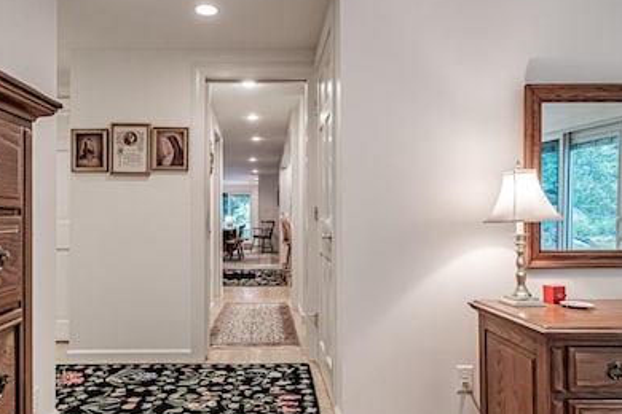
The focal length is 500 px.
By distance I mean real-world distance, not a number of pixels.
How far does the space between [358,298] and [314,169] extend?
59.3 inches

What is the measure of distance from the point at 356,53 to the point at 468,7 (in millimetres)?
555

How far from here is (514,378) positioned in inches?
73.2

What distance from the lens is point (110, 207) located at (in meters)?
3.45

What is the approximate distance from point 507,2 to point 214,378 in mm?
2629

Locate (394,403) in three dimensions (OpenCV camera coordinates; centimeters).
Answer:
(37, 89, 228)

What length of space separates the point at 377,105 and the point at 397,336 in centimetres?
106

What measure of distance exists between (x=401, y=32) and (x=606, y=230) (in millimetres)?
1288

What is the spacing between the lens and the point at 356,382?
2273mm

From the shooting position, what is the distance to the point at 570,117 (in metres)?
2.34

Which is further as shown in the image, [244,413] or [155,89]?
[155,89]

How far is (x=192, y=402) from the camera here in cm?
269

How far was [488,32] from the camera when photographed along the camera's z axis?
2.36 metres

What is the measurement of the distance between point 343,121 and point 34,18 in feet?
4.85

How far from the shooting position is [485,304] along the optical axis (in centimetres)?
209

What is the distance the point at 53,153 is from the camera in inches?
96.6

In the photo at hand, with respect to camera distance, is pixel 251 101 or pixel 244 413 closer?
pixel 244 413

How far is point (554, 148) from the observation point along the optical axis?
2328 mm

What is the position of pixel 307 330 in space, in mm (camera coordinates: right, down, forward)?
(-38, 936, 3791)

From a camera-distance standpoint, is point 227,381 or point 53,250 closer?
point 53,250

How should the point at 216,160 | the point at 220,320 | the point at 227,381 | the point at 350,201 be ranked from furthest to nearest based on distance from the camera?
the point at 216,160, the point at 220,320, the point at 227,381, the point at 350,201

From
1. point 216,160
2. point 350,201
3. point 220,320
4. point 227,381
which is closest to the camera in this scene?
point 350,201

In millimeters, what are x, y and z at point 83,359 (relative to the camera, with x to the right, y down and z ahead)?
(-1573, 1052, 3373)
